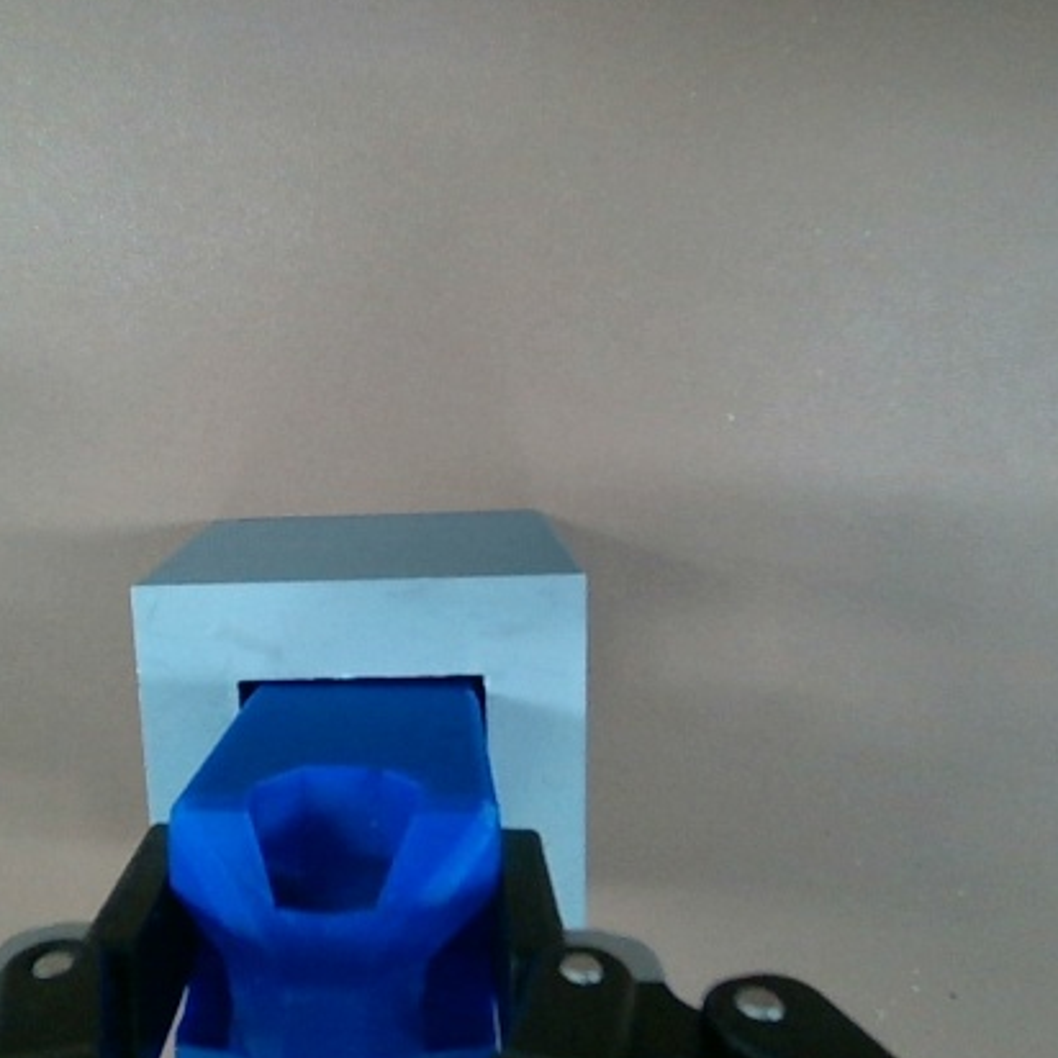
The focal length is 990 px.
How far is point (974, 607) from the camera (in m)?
0.277
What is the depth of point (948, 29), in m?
0.252
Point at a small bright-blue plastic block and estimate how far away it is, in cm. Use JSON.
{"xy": [337, 825], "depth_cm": 14.8}
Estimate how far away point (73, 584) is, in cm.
27.3
